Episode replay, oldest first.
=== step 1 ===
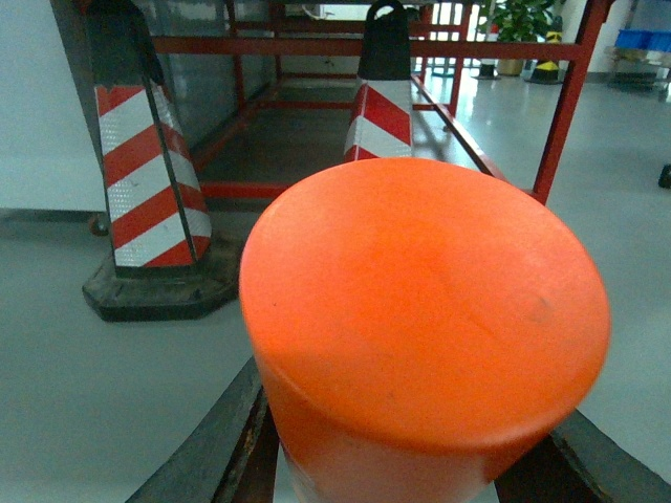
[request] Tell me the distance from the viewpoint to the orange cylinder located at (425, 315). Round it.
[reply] The depth is 7 centimeters.
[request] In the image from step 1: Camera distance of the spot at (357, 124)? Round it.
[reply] Approximately 93 centimeters.
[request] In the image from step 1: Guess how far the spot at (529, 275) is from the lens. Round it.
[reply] That's 7 centimeters.
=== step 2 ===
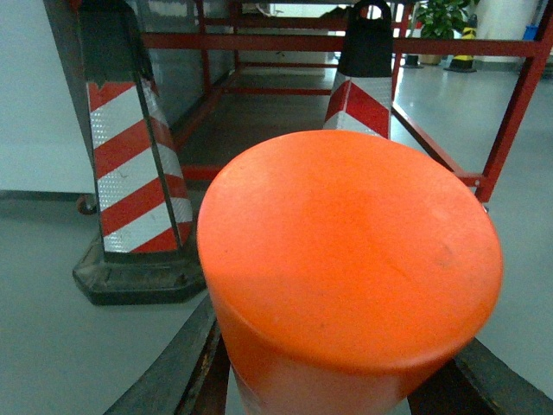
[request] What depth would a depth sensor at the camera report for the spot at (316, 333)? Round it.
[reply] Around 7 centimeters.
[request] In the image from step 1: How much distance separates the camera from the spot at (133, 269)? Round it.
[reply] Its depth is about 100 centimeters.
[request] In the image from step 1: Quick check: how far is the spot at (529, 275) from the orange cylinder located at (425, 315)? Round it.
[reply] 2 centimeters or so.
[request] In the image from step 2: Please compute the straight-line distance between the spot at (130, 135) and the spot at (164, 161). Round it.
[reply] Looks like 9 centimeters.
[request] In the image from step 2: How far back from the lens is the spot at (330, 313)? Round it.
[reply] About 7 centimeters from the camera.
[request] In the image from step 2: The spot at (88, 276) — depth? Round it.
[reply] About 86 centimeters from the camera.
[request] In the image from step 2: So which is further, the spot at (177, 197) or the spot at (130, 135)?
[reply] The spot at (177, 197) lies farther out.
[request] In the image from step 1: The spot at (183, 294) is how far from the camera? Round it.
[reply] Roughly 99 centimeters from the viewpoint.
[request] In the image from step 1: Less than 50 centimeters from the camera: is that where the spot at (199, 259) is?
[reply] No.
